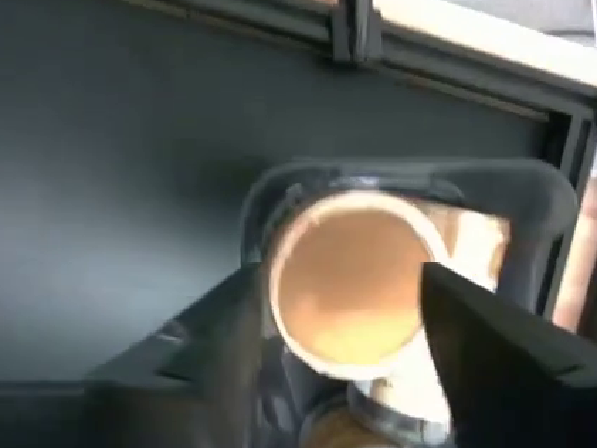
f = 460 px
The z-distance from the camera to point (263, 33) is 9.5 inches.
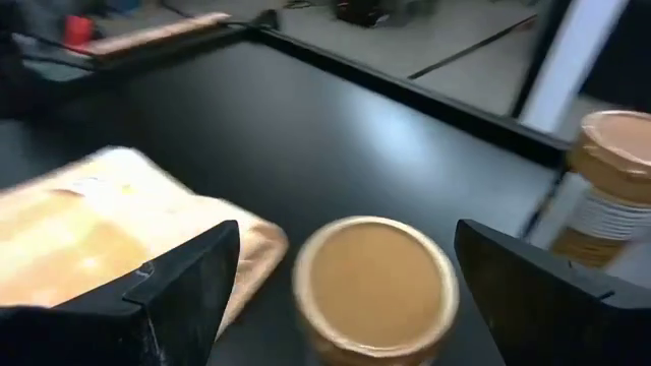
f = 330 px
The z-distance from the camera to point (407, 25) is 123.5 inches.
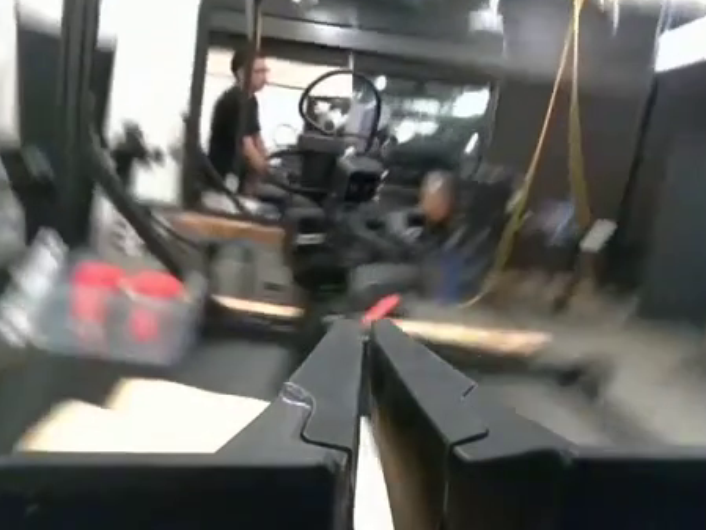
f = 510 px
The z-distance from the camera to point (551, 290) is 153.4 inches.
